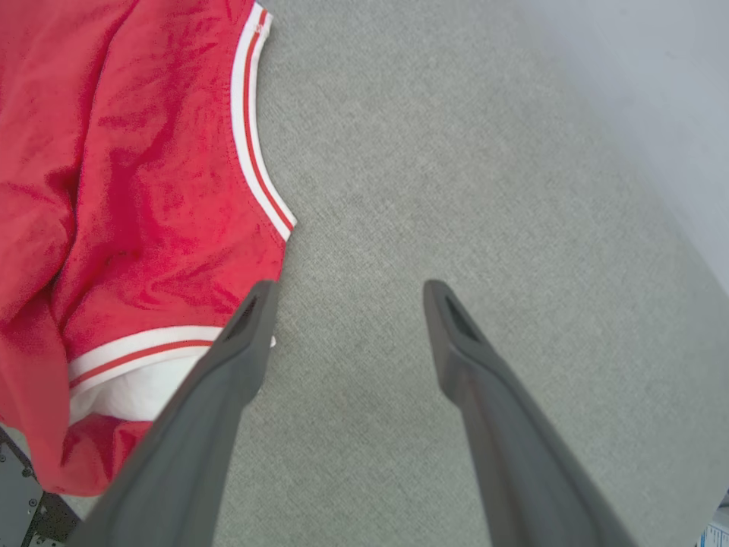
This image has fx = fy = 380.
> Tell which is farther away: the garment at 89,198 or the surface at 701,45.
the surface at 701,45
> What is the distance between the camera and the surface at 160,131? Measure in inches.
~8.4 in
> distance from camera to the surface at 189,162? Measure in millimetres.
~221 mm
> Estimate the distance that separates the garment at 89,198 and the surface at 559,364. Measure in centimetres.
~32.6 cm
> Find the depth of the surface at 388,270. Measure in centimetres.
~25.5 cm
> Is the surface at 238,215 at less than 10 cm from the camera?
no
